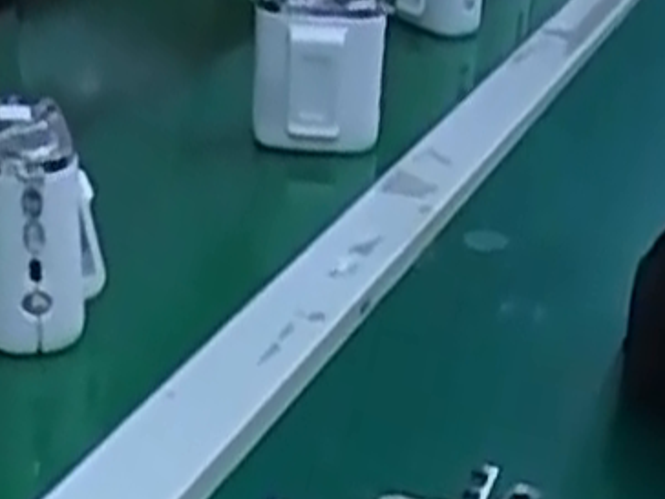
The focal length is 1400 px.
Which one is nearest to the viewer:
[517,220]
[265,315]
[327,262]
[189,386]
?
[189,386]

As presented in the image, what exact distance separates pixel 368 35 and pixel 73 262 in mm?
258

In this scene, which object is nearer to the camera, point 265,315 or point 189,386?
point 189,386

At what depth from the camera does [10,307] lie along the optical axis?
1.769ft

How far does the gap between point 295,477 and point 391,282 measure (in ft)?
0.544

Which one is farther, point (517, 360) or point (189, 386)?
point (517, 360)

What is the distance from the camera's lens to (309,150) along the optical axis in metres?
0.766

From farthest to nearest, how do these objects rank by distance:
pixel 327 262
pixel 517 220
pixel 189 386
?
pixel 517 220 > pixel 327 262 > pixel 189 386

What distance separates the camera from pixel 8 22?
3.493 feet

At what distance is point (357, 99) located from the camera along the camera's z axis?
2.507ft

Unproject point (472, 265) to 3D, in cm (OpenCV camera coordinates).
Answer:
(6.2, 0.7, 62.7)

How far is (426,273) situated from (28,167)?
187 millimetres

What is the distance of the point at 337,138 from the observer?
765 mm

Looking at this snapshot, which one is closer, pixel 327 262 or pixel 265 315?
pixel 265 315

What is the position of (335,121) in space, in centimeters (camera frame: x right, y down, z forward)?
(0.1, -6.9, 76.4)

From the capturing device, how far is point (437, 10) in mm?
990

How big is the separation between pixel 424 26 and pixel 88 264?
0.500 m

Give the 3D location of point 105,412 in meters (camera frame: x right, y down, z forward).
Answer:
(-0.096, 0.069, 0.590)

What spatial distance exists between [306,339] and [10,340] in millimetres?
116

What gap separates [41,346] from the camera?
1.785 ft

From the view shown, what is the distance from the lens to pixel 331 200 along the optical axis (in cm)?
78.2

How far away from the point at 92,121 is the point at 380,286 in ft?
2.422

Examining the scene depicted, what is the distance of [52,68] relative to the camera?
128.6 centimetres
